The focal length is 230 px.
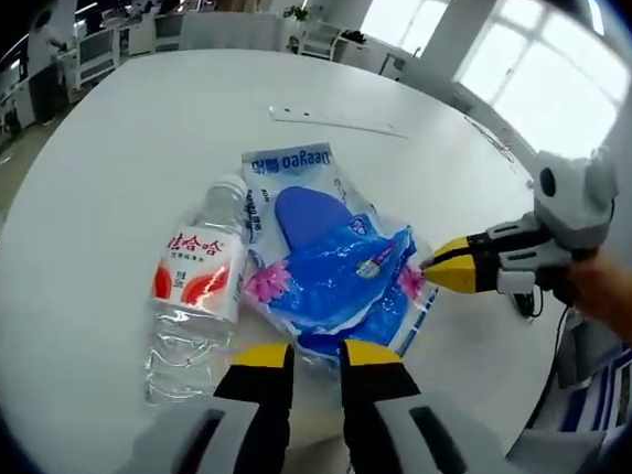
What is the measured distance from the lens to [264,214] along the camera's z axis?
20.3cm

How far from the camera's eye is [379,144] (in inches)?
14.64

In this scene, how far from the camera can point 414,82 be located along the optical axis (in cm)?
122.1

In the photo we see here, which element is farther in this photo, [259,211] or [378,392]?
[259,211]

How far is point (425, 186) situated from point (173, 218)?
347 millimetres

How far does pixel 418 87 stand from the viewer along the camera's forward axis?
1.245m

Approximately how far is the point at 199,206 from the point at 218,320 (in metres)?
0.132

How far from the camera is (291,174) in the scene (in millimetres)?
239

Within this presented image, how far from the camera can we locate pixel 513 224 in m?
0.159

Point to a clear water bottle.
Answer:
[195, 292]

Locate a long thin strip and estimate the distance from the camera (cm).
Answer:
(339, 121), 37.9 cm

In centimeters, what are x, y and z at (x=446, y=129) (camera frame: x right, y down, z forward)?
(44.4, -37.0, 64.4)

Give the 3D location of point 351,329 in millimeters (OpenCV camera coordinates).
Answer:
(22, 57, 135)

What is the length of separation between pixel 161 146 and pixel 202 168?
3.13 inches

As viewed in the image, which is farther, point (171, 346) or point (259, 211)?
point (259, 211)

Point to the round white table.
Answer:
(111, 154)

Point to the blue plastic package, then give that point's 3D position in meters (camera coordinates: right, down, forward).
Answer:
[339, 262], at (0.016, 0.018, 0.159)

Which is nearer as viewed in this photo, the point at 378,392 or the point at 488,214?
the point at 378,392

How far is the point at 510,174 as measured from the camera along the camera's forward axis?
2.361 ft

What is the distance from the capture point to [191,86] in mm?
341

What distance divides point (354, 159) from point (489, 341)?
1.001 ft
